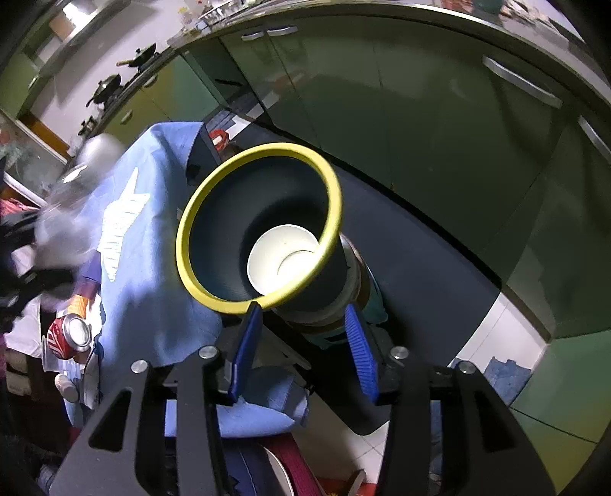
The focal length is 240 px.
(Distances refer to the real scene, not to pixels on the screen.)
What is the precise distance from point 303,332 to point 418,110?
0.602 meters

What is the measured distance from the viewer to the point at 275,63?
65.2 cm

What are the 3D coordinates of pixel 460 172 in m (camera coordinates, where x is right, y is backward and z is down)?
(0.400, -0.475, -0.198)

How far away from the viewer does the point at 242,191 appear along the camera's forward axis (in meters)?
0.362

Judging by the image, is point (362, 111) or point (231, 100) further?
point (231, 100)

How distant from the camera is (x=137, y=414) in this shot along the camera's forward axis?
0.041 m

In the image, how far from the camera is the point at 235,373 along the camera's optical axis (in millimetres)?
68

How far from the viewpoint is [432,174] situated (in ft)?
1.891

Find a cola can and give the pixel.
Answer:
(69,338)

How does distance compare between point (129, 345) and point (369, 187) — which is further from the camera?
point (369, 187)

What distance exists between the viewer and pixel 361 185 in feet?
3.345

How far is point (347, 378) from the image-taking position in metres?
0.746

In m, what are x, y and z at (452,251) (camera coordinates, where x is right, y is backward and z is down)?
(0.588, -0.790, 0.005)

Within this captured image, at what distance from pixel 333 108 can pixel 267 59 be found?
0.336m

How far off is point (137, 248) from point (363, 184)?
95.1cm

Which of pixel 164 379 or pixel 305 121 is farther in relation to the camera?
pixel 305 121

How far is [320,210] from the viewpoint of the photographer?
351 millimetres

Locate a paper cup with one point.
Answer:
(281, 260)

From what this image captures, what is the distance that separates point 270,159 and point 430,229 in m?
0.775
